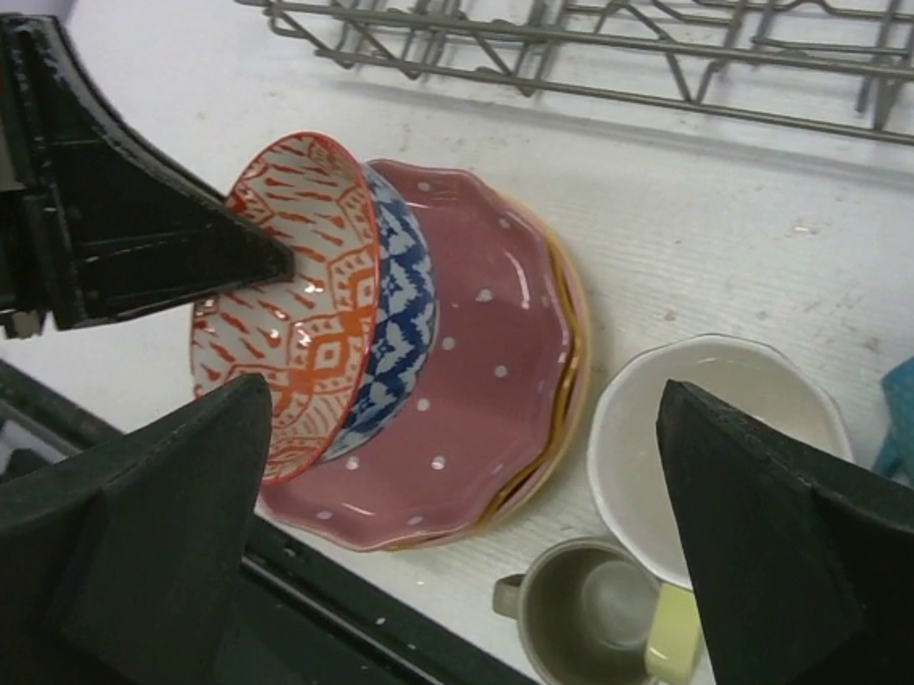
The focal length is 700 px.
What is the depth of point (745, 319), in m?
0.338
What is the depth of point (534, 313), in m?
0.339
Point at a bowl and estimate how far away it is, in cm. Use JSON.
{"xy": [328, 331], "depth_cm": 28.1}
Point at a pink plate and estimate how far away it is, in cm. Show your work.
Position in the image: (413, 487)
Endpoints: (377, 549), (496, 194)
Span in the image = √((496 − 377)² + (549 − 194)²) = 374 px
Actual span ≈ 18.0 cm
Distance = focal length × actual span / span in the image = 700 × 18.0 / 374 = 33.7 cm
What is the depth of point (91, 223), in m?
0.233
